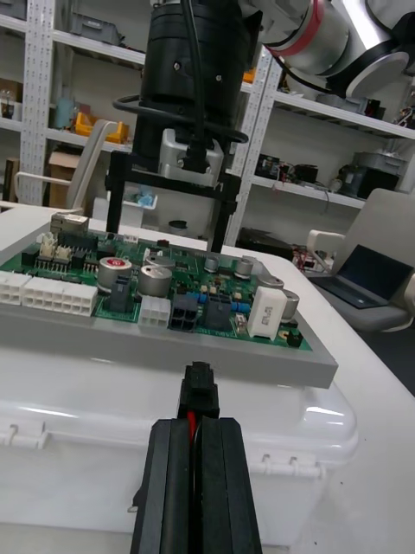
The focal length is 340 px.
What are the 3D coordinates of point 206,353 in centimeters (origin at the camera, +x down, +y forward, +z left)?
(3.6, 15.7, -0.1)

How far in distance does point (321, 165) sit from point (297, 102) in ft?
2.29

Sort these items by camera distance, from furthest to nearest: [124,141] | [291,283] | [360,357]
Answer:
[124,141], [291,283], [360,357]

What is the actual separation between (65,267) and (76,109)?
2597 mm

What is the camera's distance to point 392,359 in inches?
80.17

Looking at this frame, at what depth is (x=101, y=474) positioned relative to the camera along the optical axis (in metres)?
0.19

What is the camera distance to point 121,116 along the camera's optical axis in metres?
2.66

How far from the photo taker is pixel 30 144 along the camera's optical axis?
7.534ft

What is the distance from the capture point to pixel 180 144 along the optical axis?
217 millimetres

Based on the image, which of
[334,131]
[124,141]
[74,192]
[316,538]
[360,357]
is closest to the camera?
[316,538]

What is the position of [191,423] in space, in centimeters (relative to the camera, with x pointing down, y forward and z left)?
(4.5, 10.3, 0.4)

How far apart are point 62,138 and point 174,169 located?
245.6cm

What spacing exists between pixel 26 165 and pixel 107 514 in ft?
8.56

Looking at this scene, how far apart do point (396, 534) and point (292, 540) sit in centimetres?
9.3

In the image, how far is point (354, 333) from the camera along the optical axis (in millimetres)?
591

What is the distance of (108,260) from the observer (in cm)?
18.8

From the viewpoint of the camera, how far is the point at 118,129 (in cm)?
239.4

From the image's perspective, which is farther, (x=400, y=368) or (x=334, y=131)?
(x=334, y=131)

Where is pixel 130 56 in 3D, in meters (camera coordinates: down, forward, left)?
(-1.405, 2.153, 0.477)

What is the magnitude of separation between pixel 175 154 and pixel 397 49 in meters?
0.42

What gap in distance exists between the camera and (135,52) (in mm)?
2145

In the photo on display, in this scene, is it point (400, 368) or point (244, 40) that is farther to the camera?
point (400, 368)

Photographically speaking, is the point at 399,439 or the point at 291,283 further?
the point at 291,283
